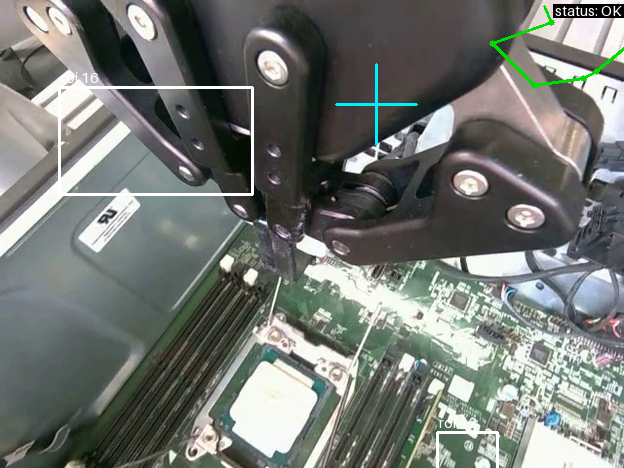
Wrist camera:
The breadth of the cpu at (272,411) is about 4.4 centimeters.
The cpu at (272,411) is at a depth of 23.3 centimeters.
